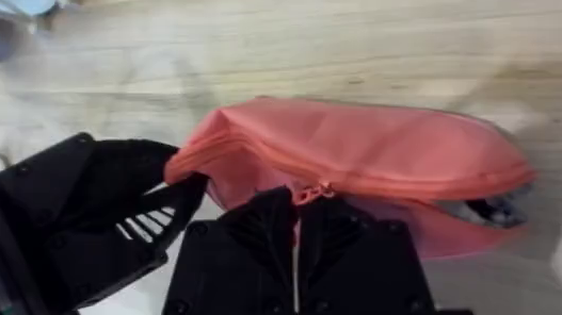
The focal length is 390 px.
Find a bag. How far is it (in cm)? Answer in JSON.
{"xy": [375, 152], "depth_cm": 20.2}
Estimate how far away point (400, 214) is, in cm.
19.9
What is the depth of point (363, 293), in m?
0.114
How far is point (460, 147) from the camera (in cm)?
19.8
